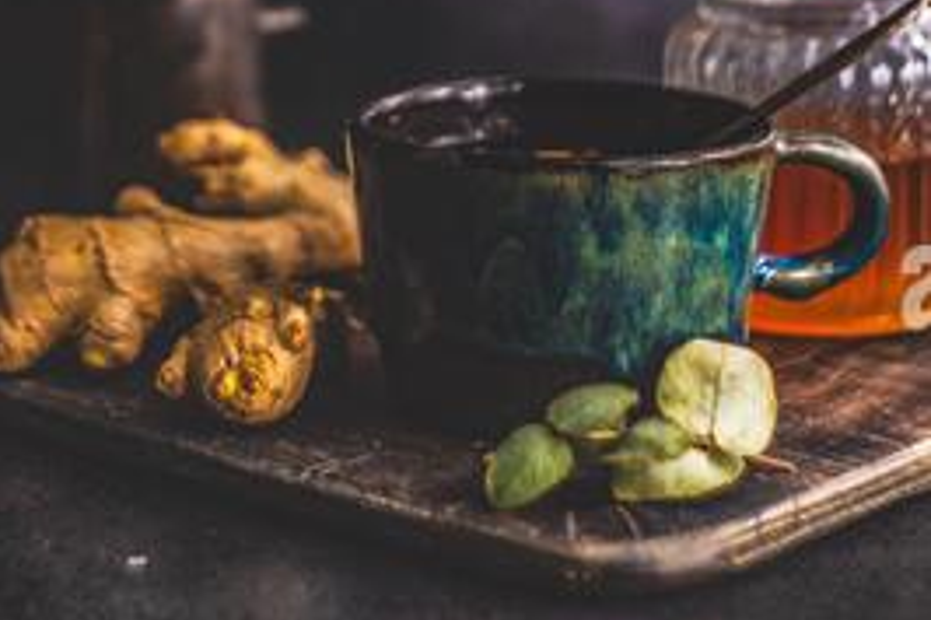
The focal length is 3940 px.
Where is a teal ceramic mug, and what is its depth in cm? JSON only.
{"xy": [575, 232], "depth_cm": 93.5}
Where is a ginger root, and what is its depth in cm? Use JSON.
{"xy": [166, 253], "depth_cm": 103.5}
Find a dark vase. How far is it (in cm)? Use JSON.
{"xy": [169, 50], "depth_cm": 114.0}
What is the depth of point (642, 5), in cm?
124.4
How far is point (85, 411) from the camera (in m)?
0.980
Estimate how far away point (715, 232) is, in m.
0.947
